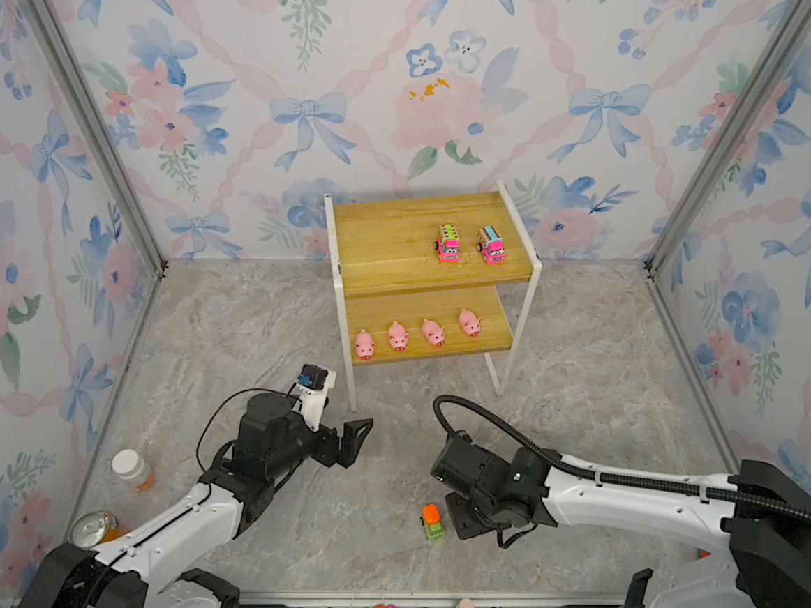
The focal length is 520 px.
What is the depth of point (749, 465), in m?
0.470
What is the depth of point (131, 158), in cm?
103.7
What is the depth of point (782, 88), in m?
0.881
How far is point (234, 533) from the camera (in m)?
0.618
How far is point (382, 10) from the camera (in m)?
0.844
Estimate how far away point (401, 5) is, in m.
0.844
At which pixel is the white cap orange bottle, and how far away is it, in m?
(127, 464), 0.838 m
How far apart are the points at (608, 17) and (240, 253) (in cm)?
87.8
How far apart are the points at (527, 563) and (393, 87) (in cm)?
84.0
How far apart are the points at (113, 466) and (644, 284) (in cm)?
114.9
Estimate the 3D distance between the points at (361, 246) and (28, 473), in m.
0.628
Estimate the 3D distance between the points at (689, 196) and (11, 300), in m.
1.251
